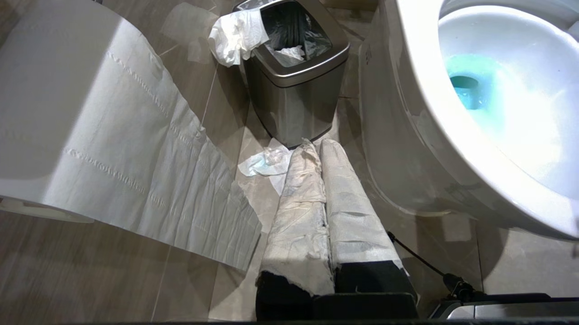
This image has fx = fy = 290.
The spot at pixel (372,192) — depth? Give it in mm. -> About 796mm from the camera.
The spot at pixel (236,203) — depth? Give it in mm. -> About 422mm from the camera.
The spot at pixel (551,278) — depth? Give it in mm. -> About 727mm from the camera.
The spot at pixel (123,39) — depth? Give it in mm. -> About 158mm from the camera.
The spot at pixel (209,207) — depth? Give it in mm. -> About 323mm from the camera.
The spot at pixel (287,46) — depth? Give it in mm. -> About 733mm from the camera.
